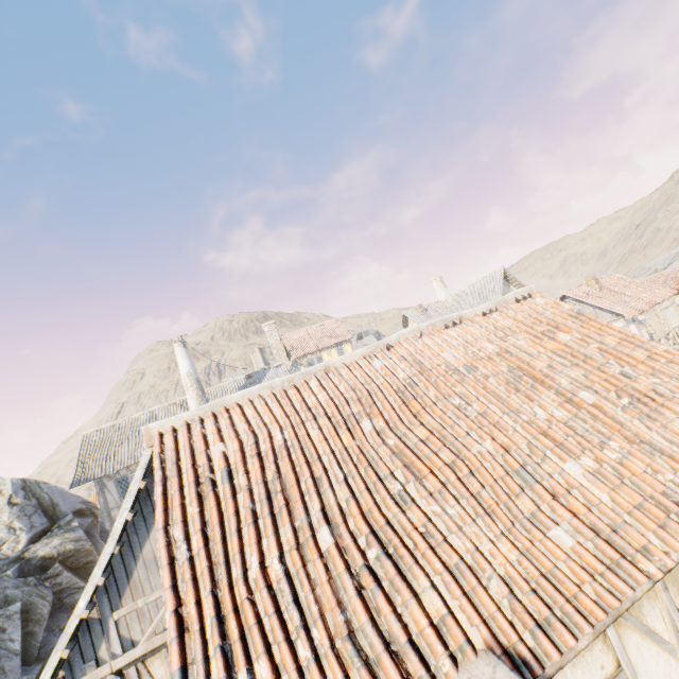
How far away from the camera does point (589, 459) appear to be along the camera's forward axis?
3.98m

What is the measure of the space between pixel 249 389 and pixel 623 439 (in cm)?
511

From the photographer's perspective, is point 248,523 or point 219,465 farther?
point 219,465

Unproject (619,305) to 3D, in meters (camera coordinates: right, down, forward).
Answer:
(18.05, -2.23, 21.92)

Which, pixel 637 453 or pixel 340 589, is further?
pixel 637 453

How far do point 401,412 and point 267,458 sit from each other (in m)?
1.95

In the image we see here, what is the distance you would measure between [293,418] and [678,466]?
4.65 meters

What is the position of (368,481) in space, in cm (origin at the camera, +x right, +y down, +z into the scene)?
(35, 169, 406)

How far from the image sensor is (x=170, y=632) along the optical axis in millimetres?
2982

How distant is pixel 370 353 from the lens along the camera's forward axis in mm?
6000

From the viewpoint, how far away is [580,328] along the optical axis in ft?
20.3

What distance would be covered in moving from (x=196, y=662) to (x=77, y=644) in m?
3.61

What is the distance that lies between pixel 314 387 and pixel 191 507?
2.35m

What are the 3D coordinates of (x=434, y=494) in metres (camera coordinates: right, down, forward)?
(1.08, 1.76, 3.85)

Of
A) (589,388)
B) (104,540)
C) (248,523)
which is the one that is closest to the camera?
(248,523)

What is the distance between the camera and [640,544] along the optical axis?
10.8 ft

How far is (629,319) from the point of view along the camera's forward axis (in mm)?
21547

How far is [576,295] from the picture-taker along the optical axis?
909 inches

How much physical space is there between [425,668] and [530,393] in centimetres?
359

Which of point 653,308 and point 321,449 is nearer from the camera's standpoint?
point 321,449

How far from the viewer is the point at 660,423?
14.3 ft

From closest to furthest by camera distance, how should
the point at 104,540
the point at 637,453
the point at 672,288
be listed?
the point at 637,453
the point at 104,540
the point at 672,288

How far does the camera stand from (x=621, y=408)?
460 cm
